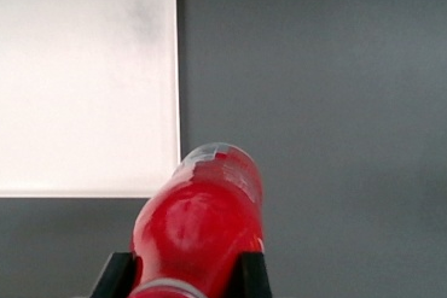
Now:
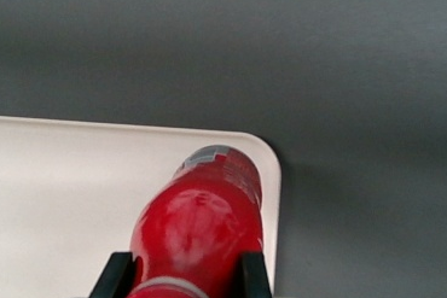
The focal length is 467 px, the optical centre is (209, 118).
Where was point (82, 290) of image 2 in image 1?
[40, 94]
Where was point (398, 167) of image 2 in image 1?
out of view
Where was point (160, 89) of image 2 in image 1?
out of view
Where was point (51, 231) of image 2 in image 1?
[12, 53]
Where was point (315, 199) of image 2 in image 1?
[203, 7]
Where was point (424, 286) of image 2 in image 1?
[287, 63]
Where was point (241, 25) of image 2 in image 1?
out of view
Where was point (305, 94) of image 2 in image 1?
out of view
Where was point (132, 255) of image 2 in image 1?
on the gripper
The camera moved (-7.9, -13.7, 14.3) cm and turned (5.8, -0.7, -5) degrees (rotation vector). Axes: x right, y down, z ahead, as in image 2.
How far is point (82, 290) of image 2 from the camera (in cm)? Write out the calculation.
In image 1: (40, 94)
Lens distortion: small
Corrected for the turn = (40, 94) rotated by (-5.8, 0.7, 5) degrees = (47, 127)
Disparity in y = 127 − 290 = -163 px
Pixels from centre = 127 − 118 = 9 px
Depth = (focal length × move down − pixels from centre × move ahead) / disparity = (467 × (-13.7) − 9 × 14.3) / (-163) = (-6397.9 − 128.7) / (-163) = -6526.6 / (-163) = 40.0 cm
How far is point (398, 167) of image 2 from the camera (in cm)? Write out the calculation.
In image 1: out of view, so can't triangulate
Depth ≈ 37.8 cm
